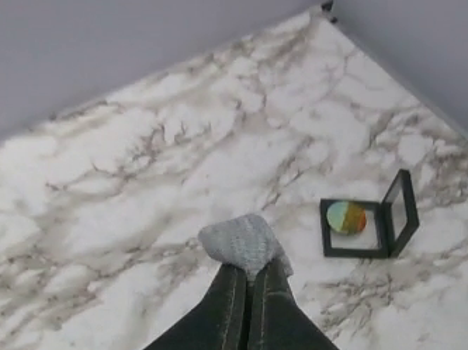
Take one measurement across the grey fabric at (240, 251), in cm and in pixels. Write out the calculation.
Actual size: about 1.6 cm
Edges: (215, 259), (277, 242)
Apparent size = sqrt((277 - 215)^2 + (259 - 242)^2) = 64 px
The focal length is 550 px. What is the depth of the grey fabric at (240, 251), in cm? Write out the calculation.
Distance from the camera = focal length * actual size / apparent size = 550 * 1.6 / 64 = 13.8 cm
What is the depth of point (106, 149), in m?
0.62
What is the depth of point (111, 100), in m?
0.67
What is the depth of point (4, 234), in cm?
54.7
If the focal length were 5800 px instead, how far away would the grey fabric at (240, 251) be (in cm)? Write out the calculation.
Distance from the camera = focal length * actual size / apparent size = 5800 * 1.6 / 64 = 145.0 cm
